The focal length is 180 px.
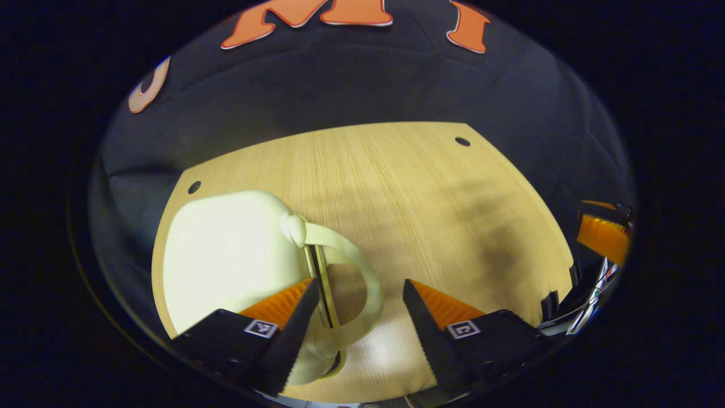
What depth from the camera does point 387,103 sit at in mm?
412

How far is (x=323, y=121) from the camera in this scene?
42.7 cm

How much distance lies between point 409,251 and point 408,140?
374 mm

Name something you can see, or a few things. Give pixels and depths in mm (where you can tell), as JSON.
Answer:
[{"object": "small cream suitcase", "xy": [226, 255]}, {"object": "wooden table", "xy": [425, 187], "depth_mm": 400}]

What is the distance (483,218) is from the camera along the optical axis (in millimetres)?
346

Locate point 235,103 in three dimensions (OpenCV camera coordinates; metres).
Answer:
(-0.303, -0.285, 0.284)

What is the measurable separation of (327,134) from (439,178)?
0.348 m

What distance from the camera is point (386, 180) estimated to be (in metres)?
0.410

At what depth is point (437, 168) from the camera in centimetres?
43.5

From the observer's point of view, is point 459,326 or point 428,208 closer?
point 459,326

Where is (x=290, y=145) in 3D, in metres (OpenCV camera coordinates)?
(-0.206, -0.204, 0.468)

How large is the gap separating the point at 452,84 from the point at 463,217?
43.4 centimetres

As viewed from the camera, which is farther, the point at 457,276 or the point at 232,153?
the point at 232,153

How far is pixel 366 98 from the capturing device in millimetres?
387

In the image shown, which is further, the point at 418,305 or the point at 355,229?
the point at 355,229

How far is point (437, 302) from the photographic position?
99mm

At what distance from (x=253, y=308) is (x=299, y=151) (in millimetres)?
463

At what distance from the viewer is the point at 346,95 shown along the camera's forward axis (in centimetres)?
36.7
